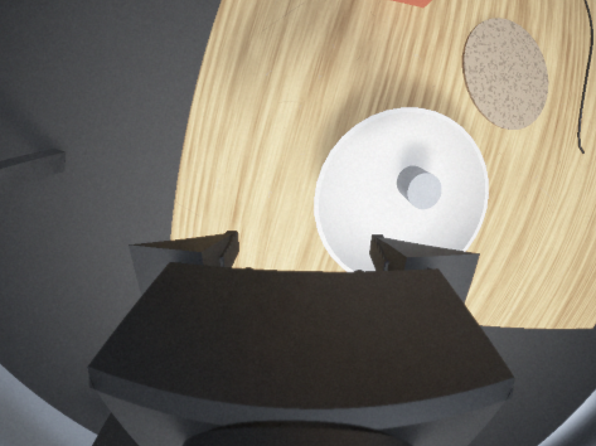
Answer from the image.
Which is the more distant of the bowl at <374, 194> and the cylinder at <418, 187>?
the bowl
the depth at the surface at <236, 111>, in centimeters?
19.9 centimeters
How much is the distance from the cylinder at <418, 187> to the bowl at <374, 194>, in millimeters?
40 millimeters
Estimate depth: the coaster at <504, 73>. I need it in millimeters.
168 millimeters
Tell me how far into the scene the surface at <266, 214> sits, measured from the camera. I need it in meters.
0.227 meters
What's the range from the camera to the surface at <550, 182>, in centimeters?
20.2 centimeters
